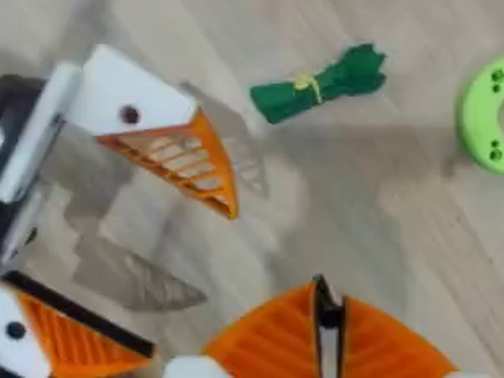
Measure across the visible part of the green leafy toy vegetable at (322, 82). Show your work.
Physical size ≈ 9.7 cm
Edge pixels: (254, 105), (383, 62)
Apparent size = √((383 − 254)² + (105 − 62)²) = 136 px
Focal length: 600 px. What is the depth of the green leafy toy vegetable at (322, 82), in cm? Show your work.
Distance from the camera = focal length × physical size ÷ apparent size = 600 × 9.7 ÷ 136 = 42.8 cm
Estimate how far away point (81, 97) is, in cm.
27.6
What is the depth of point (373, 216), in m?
0.481
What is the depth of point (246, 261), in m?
0.487
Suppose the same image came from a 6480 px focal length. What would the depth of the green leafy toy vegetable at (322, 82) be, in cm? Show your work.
Distance from the camera = focal length × physical size ÷ apparent size = 6480 × 9.7 ÷ 136 = 462.2 cm
